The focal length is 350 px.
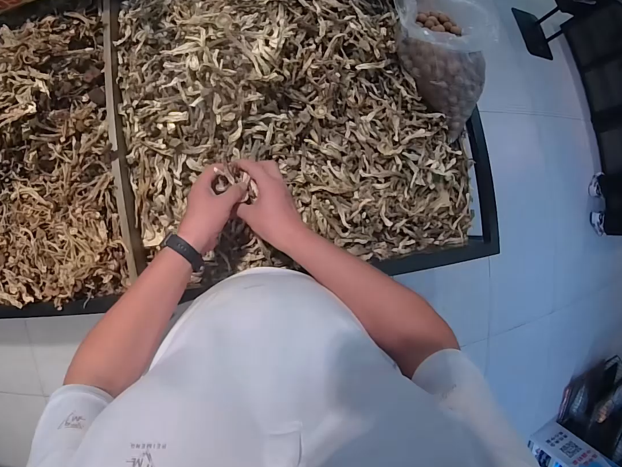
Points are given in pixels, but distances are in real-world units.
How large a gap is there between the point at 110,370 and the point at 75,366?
0.04m

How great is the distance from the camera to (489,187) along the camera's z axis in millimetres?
725

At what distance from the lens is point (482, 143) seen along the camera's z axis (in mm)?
720

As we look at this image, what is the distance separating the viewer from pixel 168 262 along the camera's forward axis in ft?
1.39

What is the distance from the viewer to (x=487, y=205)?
73.0 centimetres

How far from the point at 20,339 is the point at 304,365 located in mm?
1855

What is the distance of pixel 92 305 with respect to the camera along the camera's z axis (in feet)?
1.85

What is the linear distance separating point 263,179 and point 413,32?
341 millimetres

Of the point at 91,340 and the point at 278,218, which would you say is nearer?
the point at 91,340

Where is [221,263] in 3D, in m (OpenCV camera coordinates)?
(-0.169, 0.057, 0.646)

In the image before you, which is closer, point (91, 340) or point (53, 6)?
point (91, 340)

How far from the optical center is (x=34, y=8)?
45.0cm

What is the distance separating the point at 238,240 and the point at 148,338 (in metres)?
0.28

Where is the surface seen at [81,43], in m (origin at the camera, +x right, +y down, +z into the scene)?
(-0.411, -0.376, 0.494)

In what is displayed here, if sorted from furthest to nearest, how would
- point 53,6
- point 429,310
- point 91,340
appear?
point 53,6 > point 429,310 > point 91,340

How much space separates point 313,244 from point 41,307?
1.785 ft

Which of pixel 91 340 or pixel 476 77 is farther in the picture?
pixel 476 77

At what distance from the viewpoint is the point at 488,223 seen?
0.73 metres

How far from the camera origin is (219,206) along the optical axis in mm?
488

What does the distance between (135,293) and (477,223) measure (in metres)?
0.71

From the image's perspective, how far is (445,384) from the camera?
0.994 feet

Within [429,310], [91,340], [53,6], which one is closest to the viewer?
[91,340]

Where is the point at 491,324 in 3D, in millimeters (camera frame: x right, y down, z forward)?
(1077, 496, 1811)
